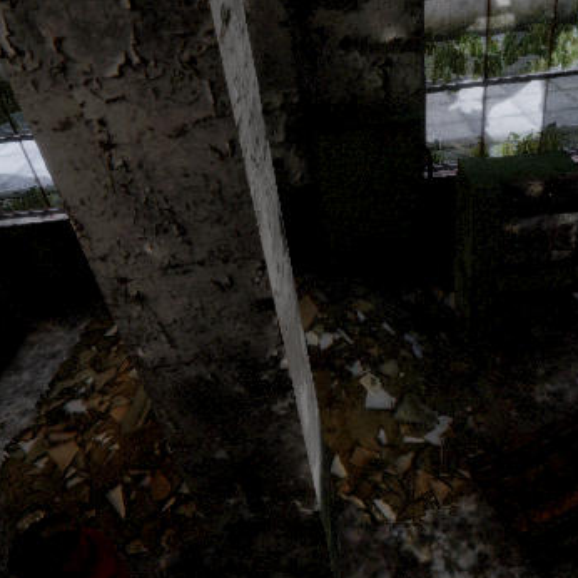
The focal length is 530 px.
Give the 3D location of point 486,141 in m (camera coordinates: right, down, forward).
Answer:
(3.07, -2.29, 7.89)

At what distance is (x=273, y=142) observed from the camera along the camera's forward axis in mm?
4599

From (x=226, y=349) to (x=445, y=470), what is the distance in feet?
7.96

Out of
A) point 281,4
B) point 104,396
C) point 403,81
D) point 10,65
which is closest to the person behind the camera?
point 10,65

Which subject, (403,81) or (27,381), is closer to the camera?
(403,81)

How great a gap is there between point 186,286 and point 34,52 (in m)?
0.77

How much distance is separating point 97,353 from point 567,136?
7.19 meters

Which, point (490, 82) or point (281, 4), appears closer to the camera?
point (281, 4)

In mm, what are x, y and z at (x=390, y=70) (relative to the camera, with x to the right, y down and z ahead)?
(874, -1872, 4395)

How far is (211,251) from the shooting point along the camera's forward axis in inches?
65.7

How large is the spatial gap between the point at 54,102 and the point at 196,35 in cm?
42

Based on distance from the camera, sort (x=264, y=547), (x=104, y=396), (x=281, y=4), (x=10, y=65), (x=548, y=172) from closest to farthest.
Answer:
(x=10, y=65) → (x=264, y=547) → (x=548, y=172) → (x=281, y=4) → (x=104, y=396)

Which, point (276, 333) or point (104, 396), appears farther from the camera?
point (104, 396)

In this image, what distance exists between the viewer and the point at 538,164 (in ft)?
12.2

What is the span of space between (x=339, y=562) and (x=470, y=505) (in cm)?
91

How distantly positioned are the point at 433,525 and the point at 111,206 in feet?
9.49

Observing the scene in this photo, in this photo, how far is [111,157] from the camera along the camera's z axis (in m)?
1.49

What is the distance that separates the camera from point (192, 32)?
4.20 ft

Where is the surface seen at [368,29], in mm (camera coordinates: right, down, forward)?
(659, -2138, 4204)

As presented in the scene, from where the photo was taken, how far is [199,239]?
5.40 feet

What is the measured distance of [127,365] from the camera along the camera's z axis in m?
4.96

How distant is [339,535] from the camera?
3.49 m

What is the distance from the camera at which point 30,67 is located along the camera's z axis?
1.36 m
